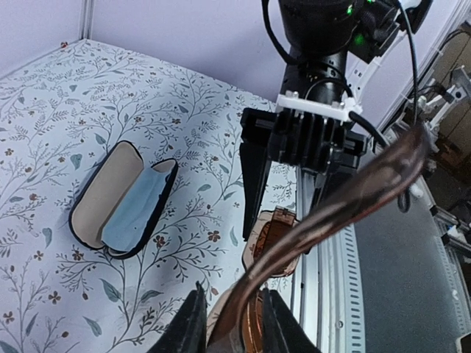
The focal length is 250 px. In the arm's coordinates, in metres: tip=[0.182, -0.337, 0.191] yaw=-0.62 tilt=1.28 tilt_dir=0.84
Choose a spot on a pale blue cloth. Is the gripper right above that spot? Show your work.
Pale blue cloth: at (123, 231)
Spot straight below the gripper: (174, 345)
Gap right in the picture ≈ -0.077 m
Gap up in the picture ≈ 0.113 m
Picture right, in the arm's axes = (cos(yaw), sin(yaw)) = (cos(-0.62), sin(-0.62)) = (0.814, -0.581)
Picture up, in the arm's axes = (-sin(yaw), cos(yaw)) = (0.581, 0.814)
Move = gap right × picture right + gap up × picture up = -0.077 × (0.814, -0.581) + 0.113 × (0.581, 0.814) = (0.003, 0.137) m
Target = tip + move = (0.182, -0.337) + (0.003, 0.137) = (0.185, -0.200) m
Distance to move = √(0.003² + 0.137²) = 0.137 m
Lined up (within 0.02 m)? 0.137 ≥ 0.02, so no
